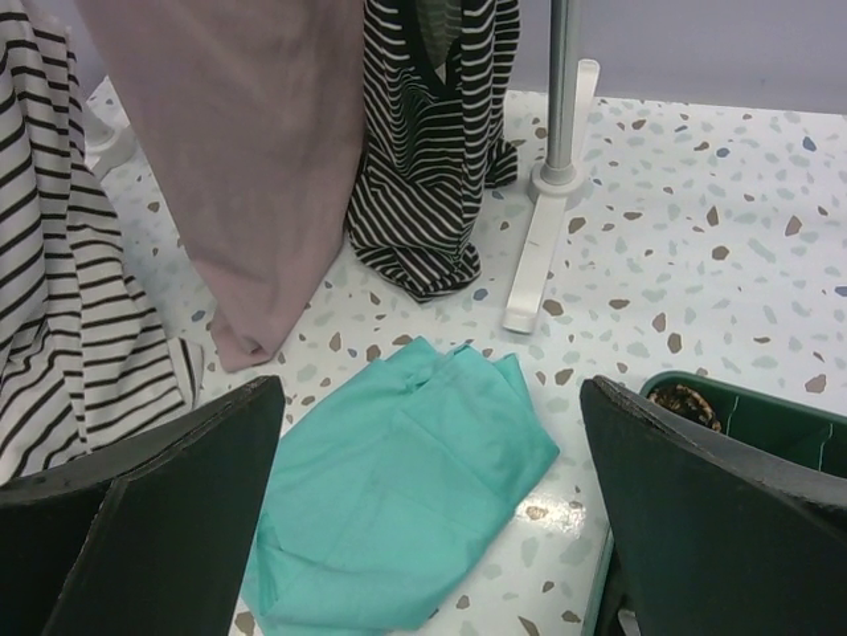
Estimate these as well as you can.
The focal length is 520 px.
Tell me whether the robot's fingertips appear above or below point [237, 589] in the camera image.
above
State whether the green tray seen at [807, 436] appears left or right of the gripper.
right
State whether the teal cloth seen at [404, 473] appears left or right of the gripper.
left
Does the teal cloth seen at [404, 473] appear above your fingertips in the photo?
no
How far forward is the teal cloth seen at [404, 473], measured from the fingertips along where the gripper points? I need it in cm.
9.7 centimetres
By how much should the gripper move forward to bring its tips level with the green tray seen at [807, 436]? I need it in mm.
90 millimetres
